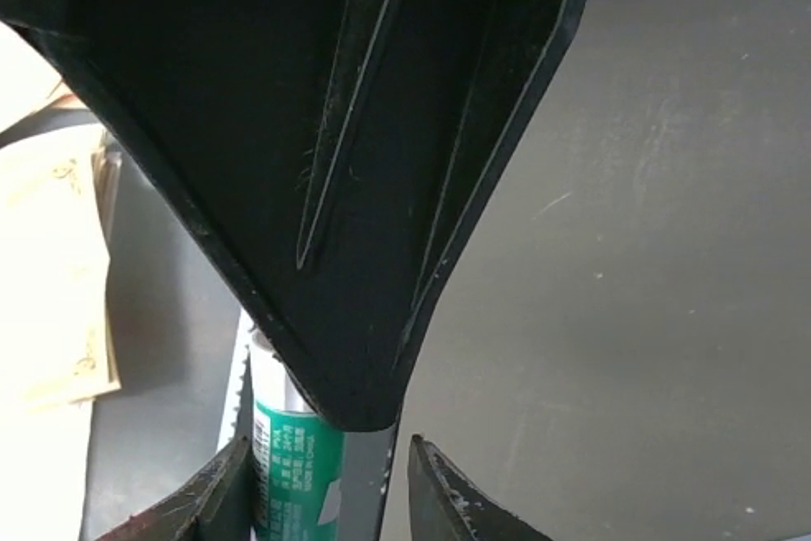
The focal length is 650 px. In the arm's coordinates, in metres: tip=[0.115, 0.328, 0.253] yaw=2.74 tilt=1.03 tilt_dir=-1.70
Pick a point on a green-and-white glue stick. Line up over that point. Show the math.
Green-and-white glue stick: pixel (295, 444)
Where the gripper would land: (333, 456)
Error right in the image ≈ 0.004 m
Error up in the image ≈ 0.003 m
Image right, in the arm's axes = (cos(yaw), sin(yaw)) = (cos(2.74), sin(2.74)) = (-0.920, 0.391)
Image up, in the arm's axes = (-sin(yaw), cos(yaw)) = (-0.391, -0.920)
Move = error right * image right + error up * image up = 0.004 * (-0.920, 0.391) + 0.003 * (-0.391, -0.920) = (-0.005, -0.001) m
New position = tip + move = (0.115, 0.328) + (-0.005, -0.001) = (0.110, 0.327) m
Distance to move = sqrt((-0.005)^2 + (-0.001)^2) = 0.005 m
Lined up before the move (within 0.02 m)? 0.005 < 0.02, so yes
